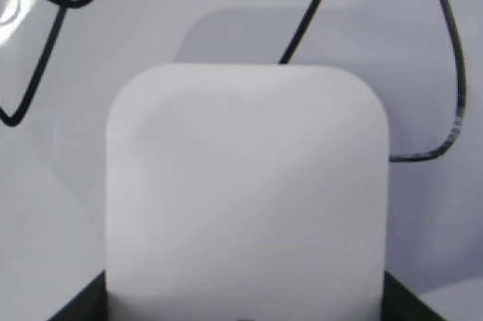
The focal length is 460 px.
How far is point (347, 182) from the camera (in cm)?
10.1
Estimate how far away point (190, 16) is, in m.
0.136
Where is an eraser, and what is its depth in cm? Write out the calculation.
Pixel: (243, 208)
Edge pixels: (106, 241), (384, 243)
Size in the image = sqrt((384 - 106)**2 + (243 - 241)**2) = 278 px
Real size ~ 6.2 cm
Depth = focal length * real size / size in the image = 460 * 6.2 / 278 = 10.3 cm
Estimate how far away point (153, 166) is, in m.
0.101
